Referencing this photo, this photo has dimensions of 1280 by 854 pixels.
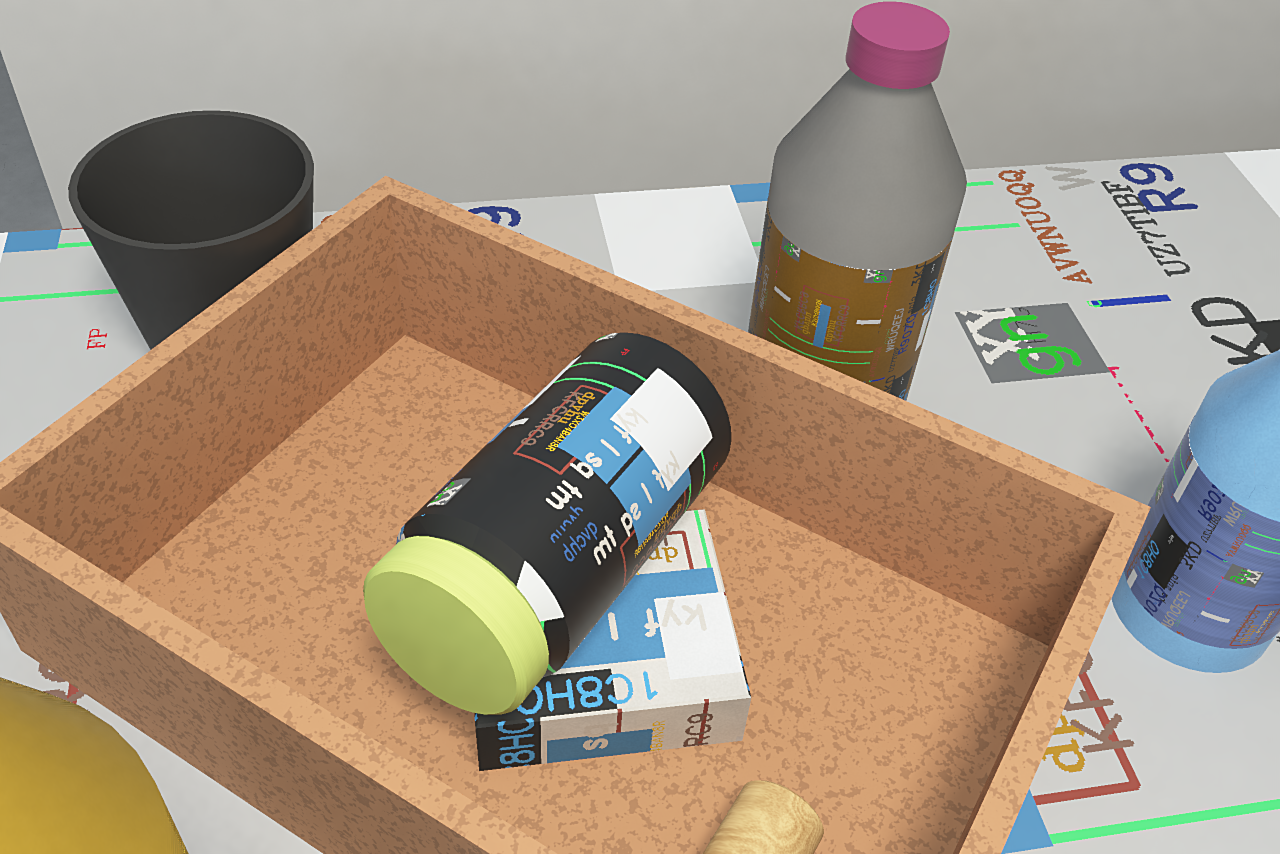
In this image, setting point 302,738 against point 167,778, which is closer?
point 302,738

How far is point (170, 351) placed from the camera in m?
0.42

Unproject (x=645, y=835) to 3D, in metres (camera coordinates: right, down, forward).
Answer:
(0.002, 0.124, 0.384)

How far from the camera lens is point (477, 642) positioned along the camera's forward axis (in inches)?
13.60

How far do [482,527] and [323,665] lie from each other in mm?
107

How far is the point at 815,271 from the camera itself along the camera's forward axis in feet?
1.40

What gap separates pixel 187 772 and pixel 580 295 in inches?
8.10

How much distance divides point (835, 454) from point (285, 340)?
20.3 centimetres

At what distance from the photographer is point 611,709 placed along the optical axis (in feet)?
1.25

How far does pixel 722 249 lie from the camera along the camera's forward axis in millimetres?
588

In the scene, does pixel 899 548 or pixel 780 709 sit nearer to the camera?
pixel 780 709

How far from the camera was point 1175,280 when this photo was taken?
0.59m

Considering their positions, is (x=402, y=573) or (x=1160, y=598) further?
(x=1160, y=598)

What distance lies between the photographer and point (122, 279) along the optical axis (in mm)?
456

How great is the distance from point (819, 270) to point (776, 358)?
33mm

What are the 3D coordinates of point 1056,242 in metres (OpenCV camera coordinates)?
(0.199, -0.088, 0.604)

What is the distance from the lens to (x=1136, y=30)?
0.75 meters
